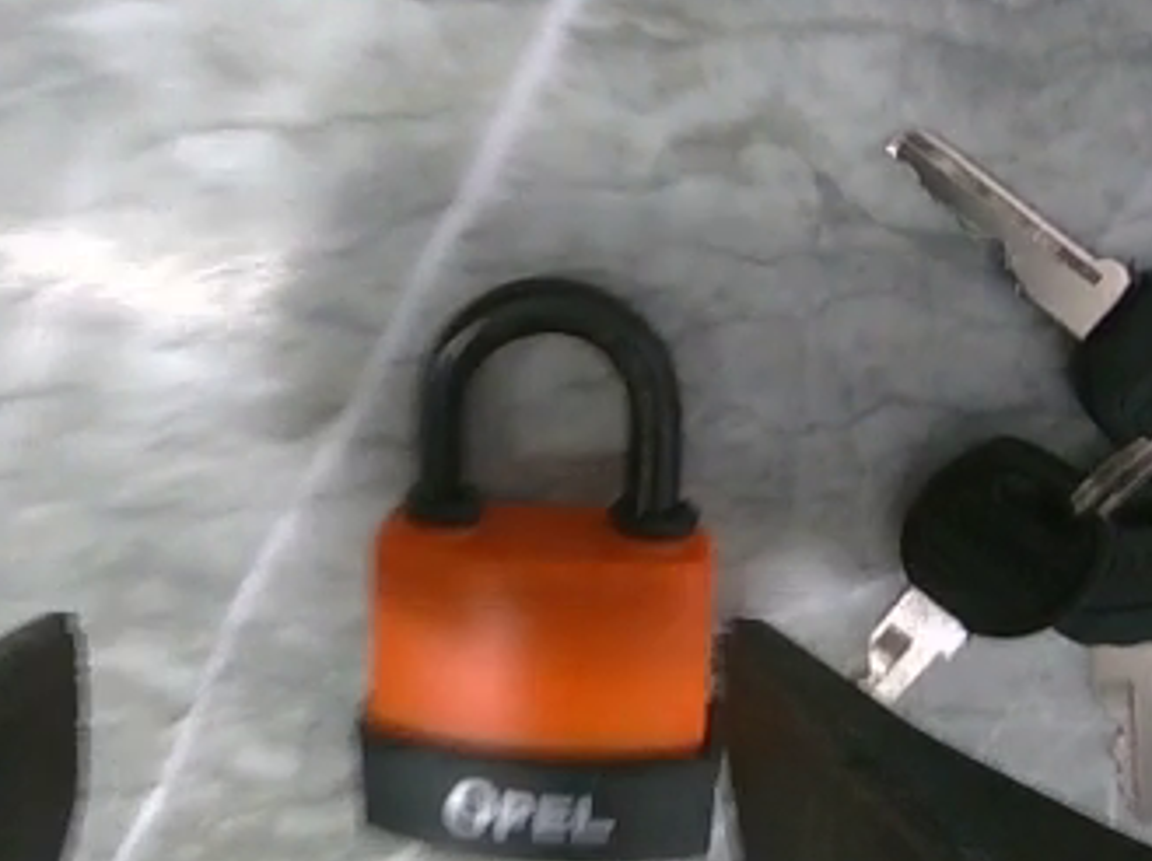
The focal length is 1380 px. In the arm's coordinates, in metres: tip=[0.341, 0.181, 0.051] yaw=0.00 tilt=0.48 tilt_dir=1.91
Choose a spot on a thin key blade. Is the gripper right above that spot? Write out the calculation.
Thin key blade: at (1073, 285)
Where the gripper would land: (431, 568)
Error right in the picture ≈ 0.070 m
Error up in the picture ≈ 0.034 m
Picture right, in the arm's axes = (cos(yaw), sin(yaw)) = (cos(0.00), sin(0.00)) = (1.000, 0.000)
Picture up, in the arm's axes = (-sin(yaw), cos(yaw)) = (0.000, 1.000)
Move = error right * picture right + error up * picture up = 0.070 * (1.000, 0.000) + 0.034 * (0.000, 1.000) = (0.070, 0.034) m
Goal = tip + move = (0.341, 0.181) + (0.070, 0.034) = (0.411, 0.215) m
Distance to move = sqrt(0.070^2 + 0.034^2) = 0.078 m
Lined up (within 0.02 m)? 0.078 >= 0.02, so no
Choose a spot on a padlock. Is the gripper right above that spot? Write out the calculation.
Padlock: at (537, 715)
Where the gripper would land: (431, 568)
Error right in the picture ≈ 0.013 m
Error up in the picture ≈ -0.016 m
Picture right, in the arm's axes = (cos(yaw), sin(yaw)) = (cos(0.00), sin(0.00)) = (1.000, 0.000)
Picture up, in the arm's axes = (-sin(yaw), cos(yaw)) = (0.000, 1.000)
Move = error right * picture right + error up * picture up = 0.013 * (1.000, 0.000) + (-0.016) * (0.000, 1.000) = (0.013, -0.016) m
Goal = tip + move = (0.341, 0.181) + (0.013, -0.016) = (0.354, 0.165) m
Distance to move = sqrt(0.013^2 + (-0.016)^2) = 0.021 m
Lined up (within 0.02 m)? 0.021 >= 0.02, so no
